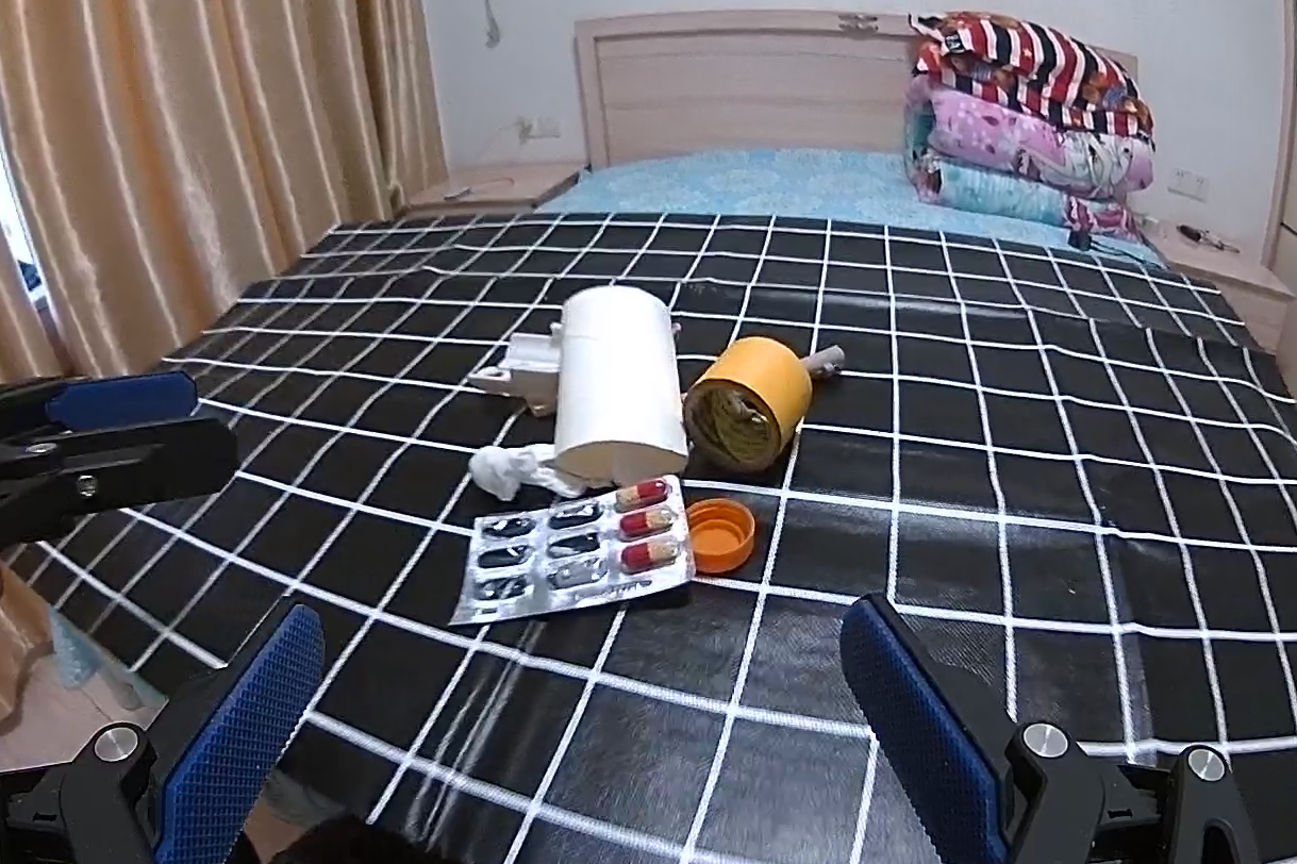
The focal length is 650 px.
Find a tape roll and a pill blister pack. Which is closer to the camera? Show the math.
Tape roll: at (745, 410), depth ≈ 28.1 cm
Pill blister pack: at (621, 544), depth ≈ 25.0 cm
Compare the depths: 25.0 < 28.1
Answer: pill blister pack
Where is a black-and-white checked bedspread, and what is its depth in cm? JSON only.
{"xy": [1059, 452], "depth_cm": 25.9}
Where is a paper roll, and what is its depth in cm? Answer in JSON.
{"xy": [621, 410], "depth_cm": 27.6}
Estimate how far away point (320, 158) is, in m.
1.636
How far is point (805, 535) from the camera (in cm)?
24.9
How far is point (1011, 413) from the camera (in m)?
0.287
